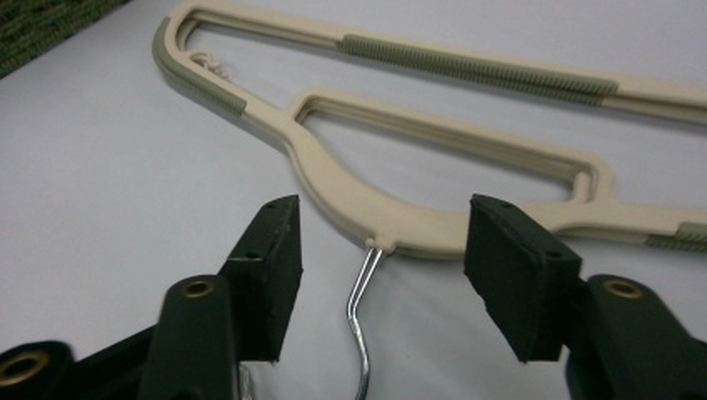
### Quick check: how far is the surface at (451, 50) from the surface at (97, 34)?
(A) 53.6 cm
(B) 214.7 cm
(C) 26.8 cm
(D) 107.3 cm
(C) 26.8 cm

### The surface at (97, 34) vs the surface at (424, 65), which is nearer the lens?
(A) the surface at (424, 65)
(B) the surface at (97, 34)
(A) the surface at (424, 65)

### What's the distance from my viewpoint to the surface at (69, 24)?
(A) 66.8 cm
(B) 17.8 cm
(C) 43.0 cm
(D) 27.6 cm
(D) 27.6 cm

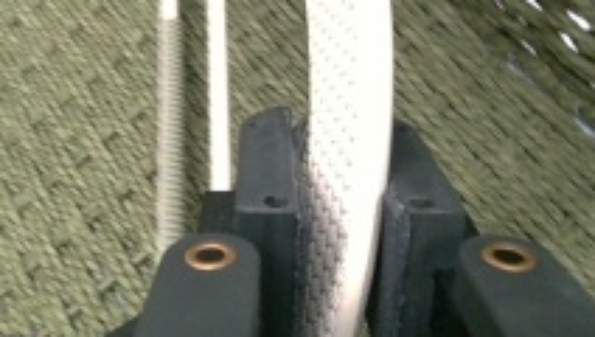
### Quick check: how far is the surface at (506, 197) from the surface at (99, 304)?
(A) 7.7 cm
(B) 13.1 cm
(B) 13.1 cm

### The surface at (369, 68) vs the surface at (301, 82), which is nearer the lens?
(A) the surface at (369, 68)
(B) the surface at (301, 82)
(A) the surface at (369, 68)

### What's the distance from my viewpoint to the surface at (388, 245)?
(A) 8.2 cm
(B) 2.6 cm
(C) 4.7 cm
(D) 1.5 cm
(A) 8.2 cm

